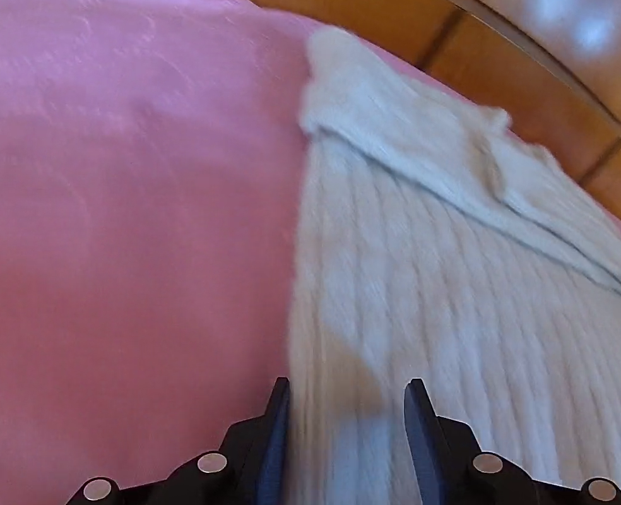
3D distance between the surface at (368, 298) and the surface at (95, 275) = 0.10 m.
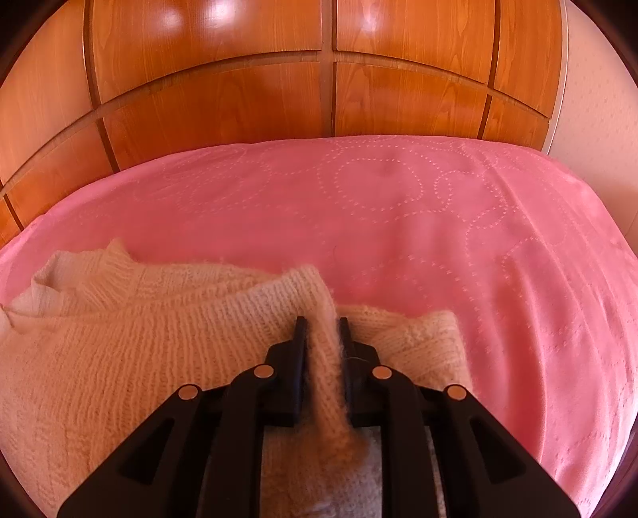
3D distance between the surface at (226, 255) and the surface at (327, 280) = 0.07 m.
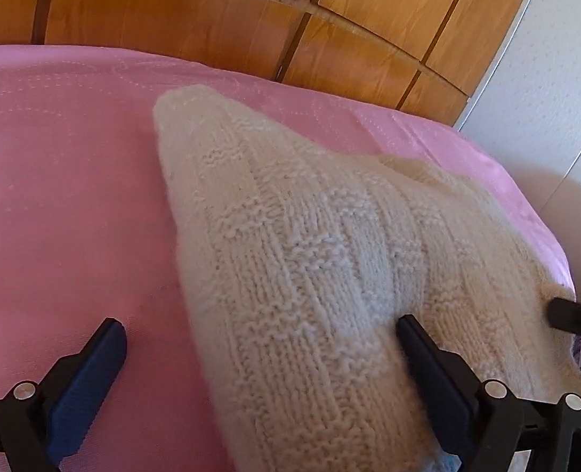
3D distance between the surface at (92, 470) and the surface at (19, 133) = 0.20 m.
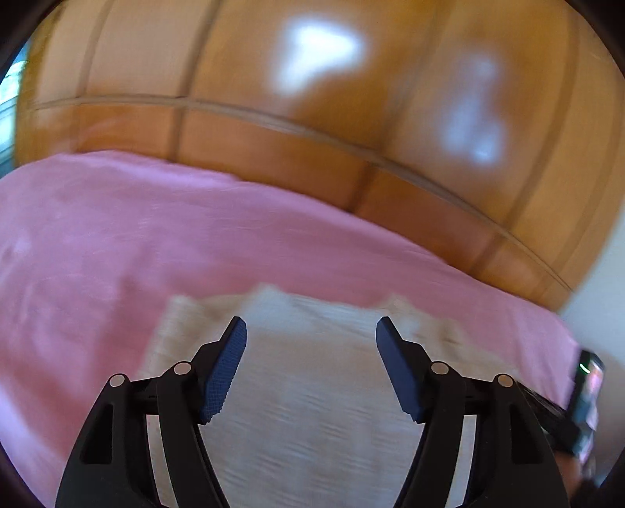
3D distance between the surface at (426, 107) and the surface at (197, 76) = 0.44 m.
